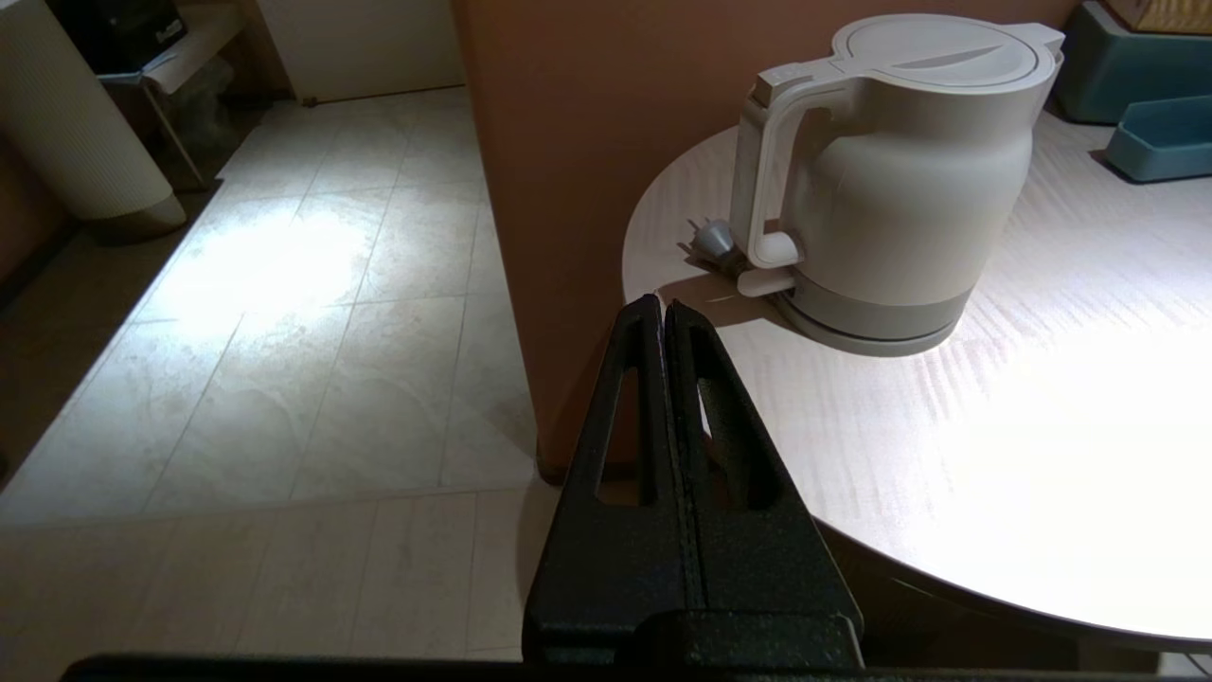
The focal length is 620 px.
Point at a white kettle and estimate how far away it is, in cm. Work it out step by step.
Position in the image: (906, 171)
Edge pixels: (740, 127), (1011, 207)
Apparent size = √((1011 - 740)² + (207 - 127)²) = 283 px
Physical size ≈ 16.9 cm
Depth = focal length · physical size / apparent size = 620 · 16.9 / 283 = 37.0 cm
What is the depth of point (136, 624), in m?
1.058
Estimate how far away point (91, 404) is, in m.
1.427
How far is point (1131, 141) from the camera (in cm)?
57.3
